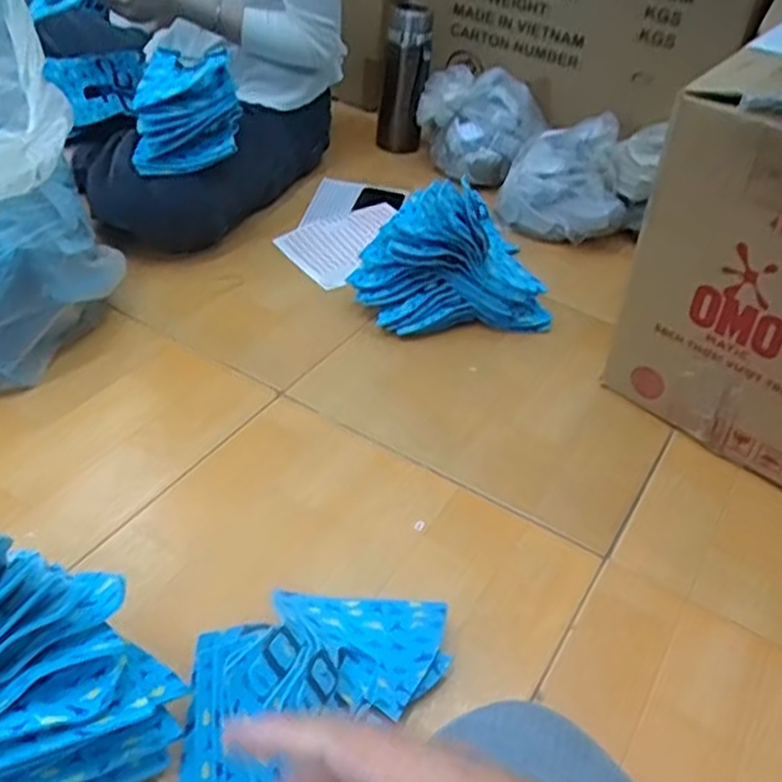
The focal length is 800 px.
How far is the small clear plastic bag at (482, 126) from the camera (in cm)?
138.4
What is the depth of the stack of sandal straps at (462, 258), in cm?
103.1
